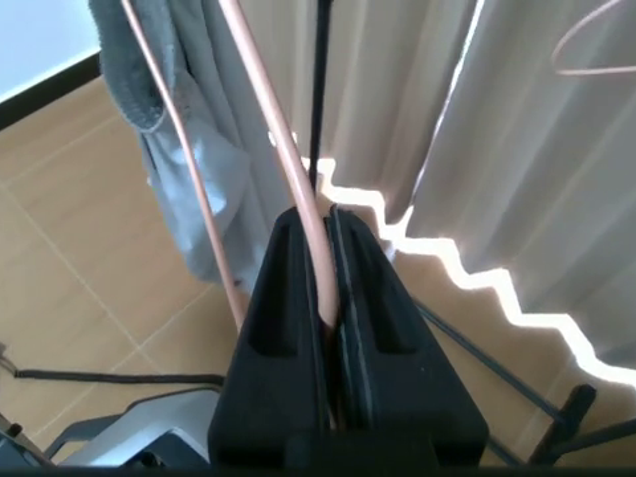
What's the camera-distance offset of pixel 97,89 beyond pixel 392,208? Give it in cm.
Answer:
Around 31 centimeters deeper.
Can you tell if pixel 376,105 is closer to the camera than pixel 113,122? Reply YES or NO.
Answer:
YES
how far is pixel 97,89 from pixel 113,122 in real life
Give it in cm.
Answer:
Close to 20 centimeters.
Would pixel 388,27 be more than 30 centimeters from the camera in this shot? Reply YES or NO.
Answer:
YES
